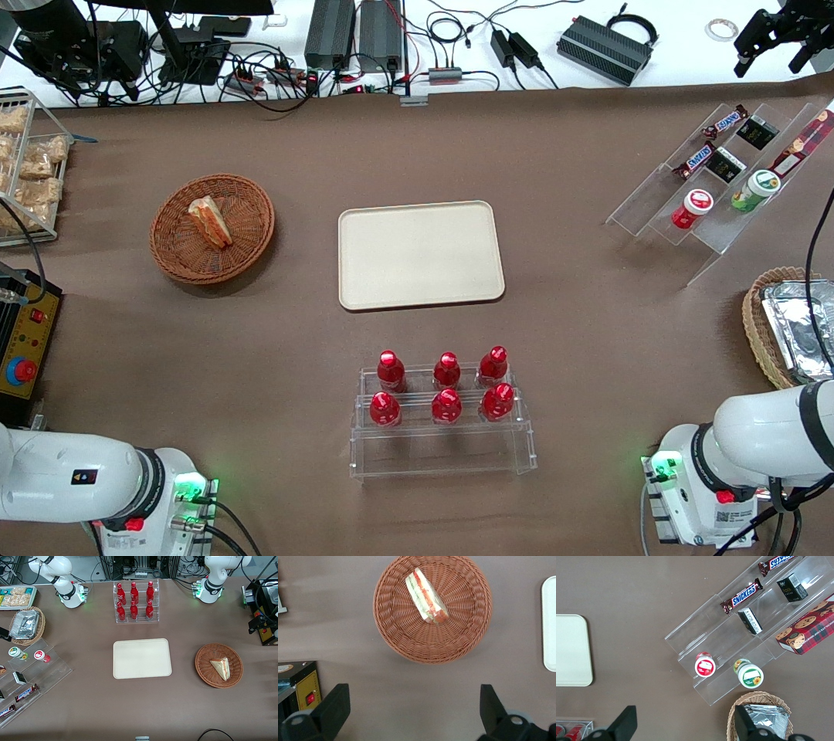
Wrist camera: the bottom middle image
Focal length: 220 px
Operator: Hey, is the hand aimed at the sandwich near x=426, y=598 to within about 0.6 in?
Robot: No
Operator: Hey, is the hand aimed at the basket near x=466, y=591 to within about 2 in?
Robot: No
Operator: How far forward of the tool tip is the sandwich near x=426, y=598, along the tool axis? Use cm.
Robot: I'd say 33.8 cm.
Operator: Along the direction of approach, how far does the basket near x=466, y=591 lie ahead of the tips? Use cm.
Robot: About 42.9 cm, forward only.
